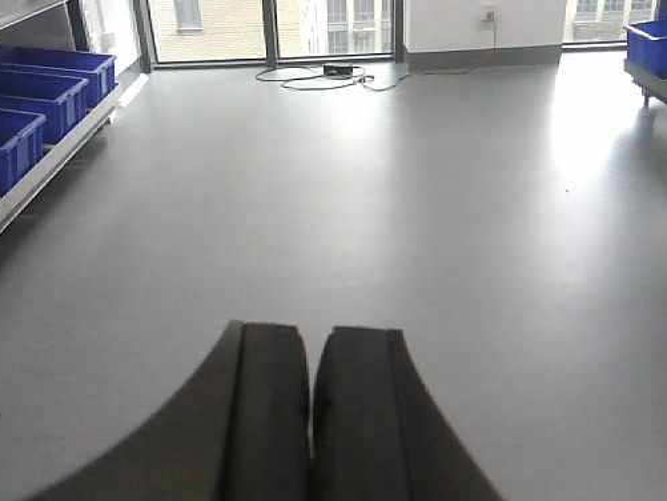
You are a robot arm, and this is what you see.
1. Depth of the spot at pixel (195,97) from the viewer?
Its depth is about 134.7 in.
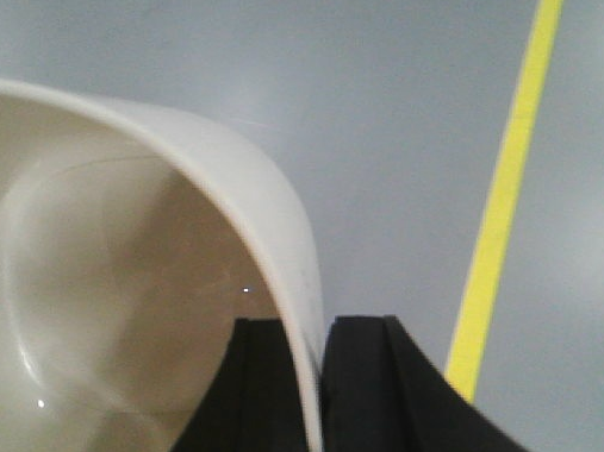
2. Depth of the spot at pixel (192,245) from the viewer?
Its depth is about 8.1 in.
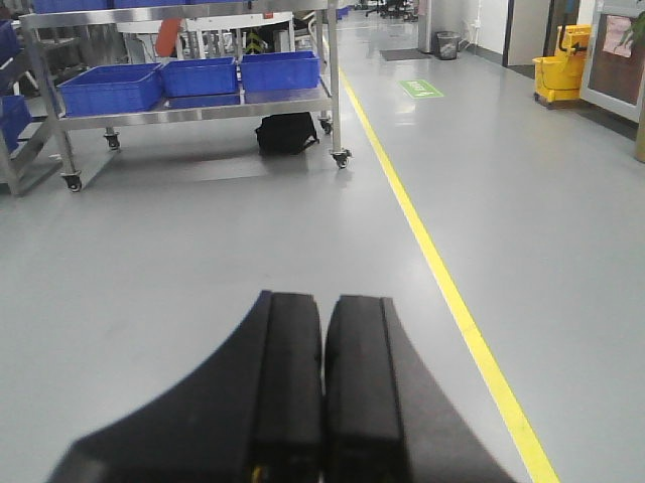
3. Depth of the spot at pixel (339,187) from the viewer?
Its depth is about 98.7 in.
